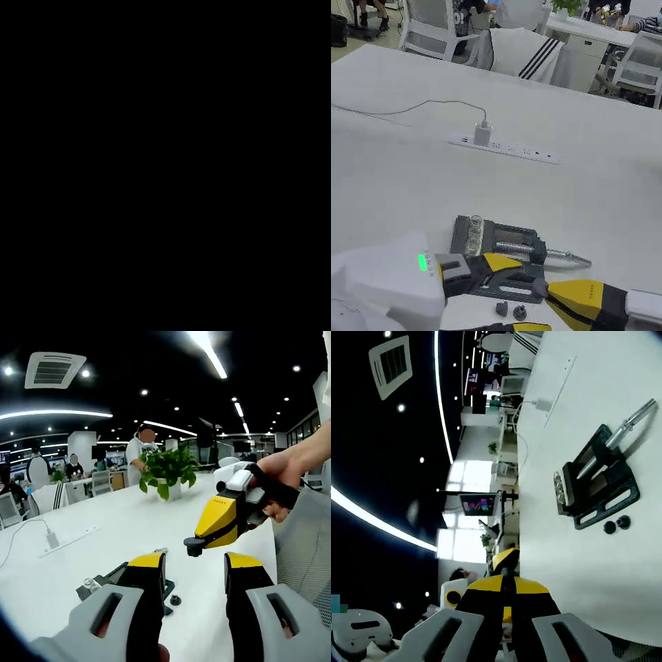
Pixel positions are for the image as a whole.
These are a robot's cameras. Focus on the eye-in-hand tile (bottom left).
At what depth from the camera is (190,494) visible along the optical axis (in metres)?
0.89

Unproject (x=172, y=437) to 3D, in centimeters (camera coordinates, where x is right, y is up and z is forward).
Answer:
(20.9, 243.9, 564.9)

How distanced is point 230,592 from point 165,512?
0.58 metres

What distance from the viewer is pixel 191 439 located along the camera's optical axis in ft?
17.49

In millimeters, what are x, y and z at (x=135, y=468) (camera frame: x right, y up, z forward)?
(-370, 332, 1726)

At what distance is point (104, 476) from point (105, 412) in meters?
2.60

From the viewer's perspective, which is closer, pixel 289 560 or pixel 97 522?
pixel 289 560

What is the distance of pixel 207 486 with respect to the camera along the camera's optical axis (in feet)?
3.50

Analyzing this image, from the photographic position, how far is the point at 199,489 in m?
0.99

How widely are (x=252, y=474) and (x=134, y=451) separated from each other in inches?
67.99

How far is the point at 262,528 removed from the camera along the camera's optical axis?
1.219 feet

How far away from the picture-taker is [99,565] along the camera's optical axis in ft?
1.00

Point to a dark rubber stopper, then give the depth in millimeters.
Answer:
[193, 549], 112 millimeters

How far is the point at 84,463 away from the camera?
15.787 ft

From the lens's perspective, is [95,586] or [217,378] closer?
[95,586]

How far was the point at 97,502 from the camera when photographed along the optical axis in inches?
36.76

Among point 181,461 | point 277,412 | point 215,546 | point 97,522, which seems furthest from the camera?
point 277,412

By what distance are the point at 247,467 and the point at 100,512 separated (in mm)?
714
